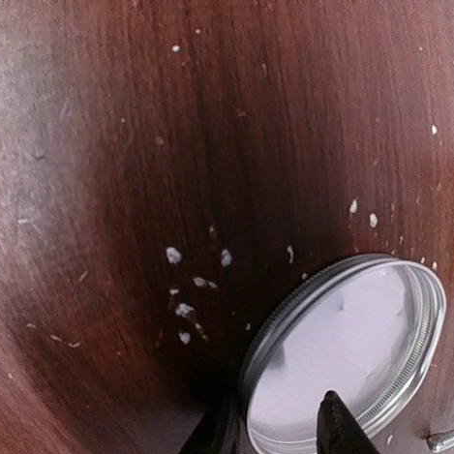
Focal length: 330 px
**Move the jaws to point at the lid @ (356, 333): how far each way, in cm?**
2.7 centimeters right; 1.3 centimeters up

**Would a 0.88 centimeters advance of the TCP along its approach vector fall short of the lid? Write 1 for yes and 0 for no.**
1

